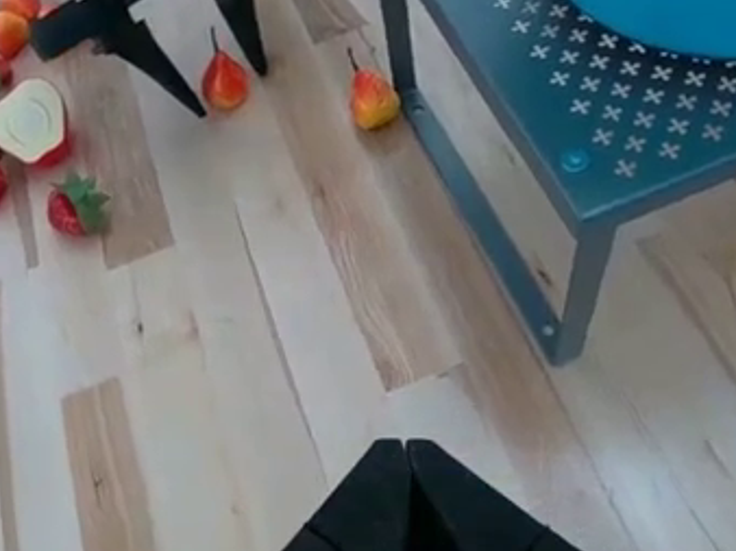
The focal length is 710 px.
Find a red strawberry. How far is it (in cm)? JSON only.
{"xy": [79, 201], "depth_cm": 43.5}
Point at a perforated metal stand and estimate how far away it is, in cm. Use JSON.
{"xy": [639, 125], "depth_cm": 24.8}
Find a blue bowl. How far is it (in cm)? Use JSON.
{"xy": [726, 5], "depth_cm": 21.2}
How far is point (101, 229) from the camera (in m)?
0.46
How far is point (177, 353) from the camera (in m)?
0.41
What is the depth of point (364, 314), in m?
0.39
